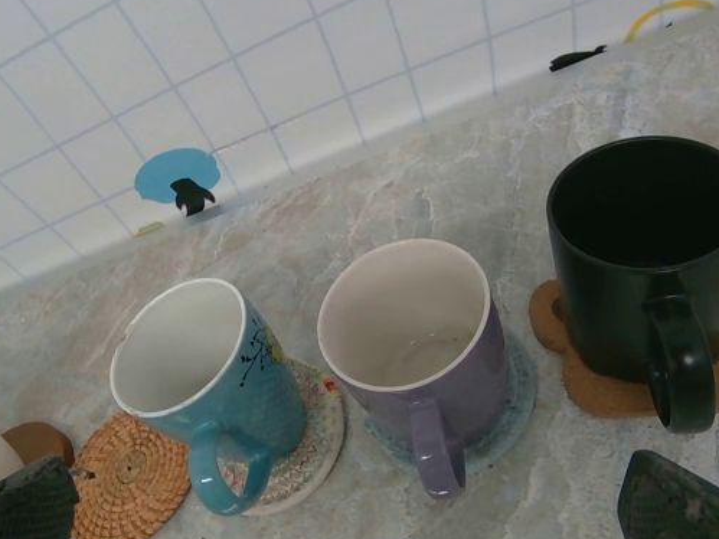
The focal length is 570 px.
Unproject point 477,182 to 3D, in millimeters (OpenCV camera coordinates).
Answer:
(91, -67, 441)

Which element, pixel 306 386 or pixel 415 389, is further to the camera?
pixel 306 386

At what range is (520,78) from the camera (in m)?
0.529

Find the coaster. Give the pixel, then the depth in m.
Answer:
[128,480], 0.372 m

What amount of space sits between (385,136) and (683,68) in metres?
0.250

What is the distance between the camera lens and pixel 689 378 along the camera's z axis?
220 millimetres

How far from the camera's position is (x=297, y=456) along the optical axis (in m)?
0.338

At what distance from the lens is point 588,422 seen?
29.8cm

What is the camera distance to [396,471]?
31.8 centimetres

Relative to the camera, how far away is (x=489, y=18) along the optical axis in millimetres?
486

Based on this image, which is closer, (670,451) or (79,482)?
(670,451)

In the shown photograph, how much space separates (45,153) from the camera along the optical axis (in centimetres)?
52.2

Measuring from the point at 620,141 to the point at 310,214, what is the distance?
274 millimetres

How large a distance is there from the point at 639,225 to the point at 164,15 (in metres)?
0.384

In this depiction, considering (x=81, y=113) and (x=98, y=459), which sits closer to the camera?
(x=98, y=459)

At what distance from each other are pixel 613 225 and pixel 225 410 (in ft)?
0.728

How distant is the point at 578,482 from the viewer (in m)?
0.282

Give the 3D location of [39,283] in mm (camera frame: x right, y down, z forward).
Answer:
(-361, 16, 617)
